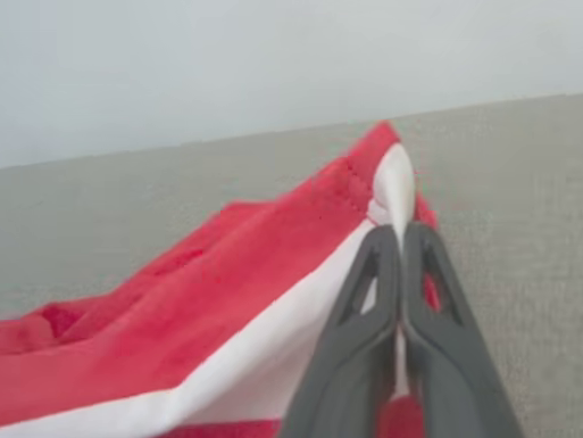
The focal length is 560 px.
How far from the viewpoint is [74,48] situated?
716mm

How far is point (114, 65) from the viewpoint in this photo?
70.9 centimetres

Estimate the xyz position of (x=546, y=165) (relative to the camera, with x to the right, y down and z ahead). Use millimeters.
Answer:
(146, -32, 301)

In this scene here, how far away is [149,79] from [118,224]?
0.339 meters

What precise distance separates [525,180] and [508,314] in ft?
0.348

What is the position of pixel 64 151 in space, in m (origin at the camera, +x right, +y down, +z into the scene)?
(-0.290, -0.088, 0.814)

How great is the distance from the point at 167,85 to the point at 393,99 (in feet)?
0.883

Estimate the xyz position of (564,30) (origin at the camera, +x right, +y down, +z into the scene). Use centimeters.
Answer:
(25.9, -18.3, 49.3)

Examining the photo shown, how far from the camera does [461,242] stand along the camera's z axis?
0.268 meters

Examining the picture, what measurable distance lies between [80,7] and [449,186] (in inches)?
20.96

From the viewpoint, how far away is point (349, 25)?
57.4 centimetres

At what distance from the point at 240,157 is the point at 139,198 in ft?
0.258

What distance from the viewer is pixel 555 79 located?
0.520 meters

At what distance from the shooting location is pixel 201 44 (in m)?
0.650

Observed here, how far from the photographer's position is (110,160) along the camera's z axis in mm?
543

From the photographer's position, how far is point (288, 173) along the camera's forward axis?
398mm

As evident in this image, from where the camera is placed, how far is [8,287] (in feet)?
1.268

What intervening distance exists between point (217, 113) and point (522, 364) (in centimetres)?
55.2
